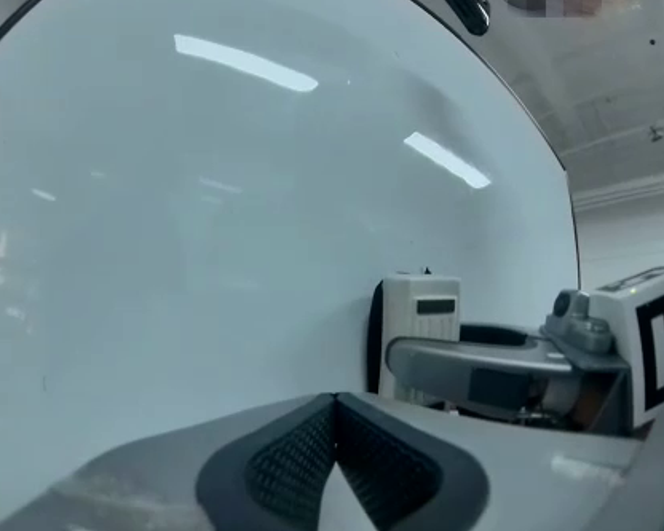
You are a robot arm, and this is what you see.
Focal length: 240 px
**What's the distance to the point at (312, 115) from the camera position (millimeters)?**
213

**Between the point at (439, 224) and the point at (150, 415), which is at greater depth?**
point at (439, 224)

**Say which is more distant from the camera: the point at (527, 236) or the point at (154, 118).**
point at (527, 236)

